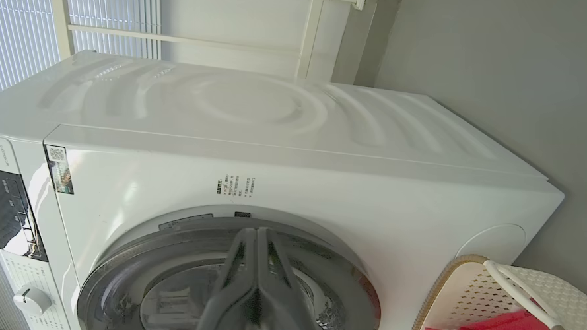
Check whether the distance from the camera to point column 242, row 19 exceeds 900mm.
Yes
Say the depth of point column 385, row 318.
550mm
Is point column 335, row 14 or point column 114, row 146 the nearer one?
Point column 114, row 146
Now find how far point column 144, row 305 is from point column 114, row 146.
262mm
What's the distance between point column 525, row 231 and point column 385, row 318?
245mm
